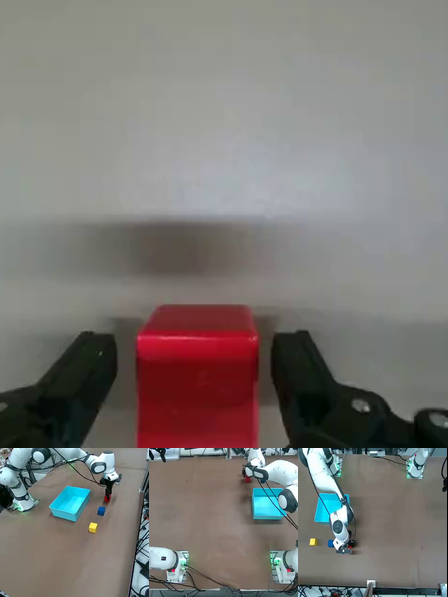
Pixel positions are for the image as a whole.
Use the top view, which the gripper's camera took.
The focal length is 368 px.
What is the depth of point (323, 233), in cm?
19.4
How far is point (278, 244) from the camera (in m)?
0.193
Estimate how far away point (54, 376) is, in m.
0.107
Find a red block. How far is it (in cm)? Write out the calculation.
Position in the image: (198, 376)
Opposite edges: (136, 376), (258, 376)
Size in the image = 258 - 136 = 122 px
Physical size: about 4.7 cm
Depth = focal length * physical size / size in the image = 368 * 4.7 / 122 = 14.2 cm
